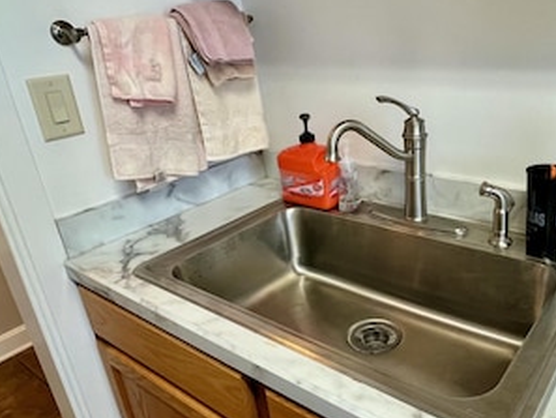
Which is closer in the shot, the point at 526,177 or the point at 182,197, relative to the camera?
the point at 526,177

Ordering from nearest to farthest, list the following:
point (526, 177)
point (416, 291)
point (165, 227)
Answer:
point (526, 177) → point (416, 291) → point (165, 227)

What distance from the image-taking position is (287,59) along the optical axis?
4.33ft

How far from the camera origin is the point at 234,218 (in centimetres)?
126

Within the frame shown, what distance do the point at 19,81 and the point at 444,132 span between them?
885mm

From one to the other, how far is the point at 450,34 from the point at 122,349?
99 cm

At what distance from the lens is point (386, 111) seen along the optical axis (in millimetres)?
1151

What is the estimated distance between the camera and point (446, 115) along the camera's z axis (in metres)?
1.04

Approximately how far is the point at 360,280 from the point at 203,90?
1.96 ft

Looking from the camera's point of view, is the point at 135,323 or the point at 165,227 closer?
the point at 135,323

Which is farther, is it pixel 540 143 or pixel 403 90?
pixel 403 90

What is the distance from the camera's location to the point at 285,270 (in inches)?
50.2

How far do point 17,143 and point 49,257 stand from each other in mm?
249

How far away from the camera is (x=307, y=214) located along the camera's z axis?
123cm

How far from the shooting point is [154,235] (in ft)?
4.04

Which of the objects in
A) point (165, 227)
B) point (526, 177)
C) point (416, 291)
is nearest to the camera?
point (526, 177)

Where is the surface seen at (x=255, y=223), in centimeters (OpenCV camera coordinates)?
(-4, 4, 122)

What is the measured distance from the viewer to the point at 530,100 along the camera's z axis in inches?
35.3

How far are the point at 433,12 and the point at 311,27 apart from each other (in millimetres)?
346

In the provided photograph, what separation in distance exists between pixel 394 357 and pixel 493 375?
0.65 ft

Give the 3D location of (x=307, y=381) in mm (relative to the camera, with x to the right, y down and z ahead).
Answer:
(48, 243, 671)

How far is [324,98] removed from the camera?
4.17 feet

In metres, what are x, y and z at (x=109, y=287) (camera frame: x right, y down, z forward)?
(-0.32, 0.16, 1.02)
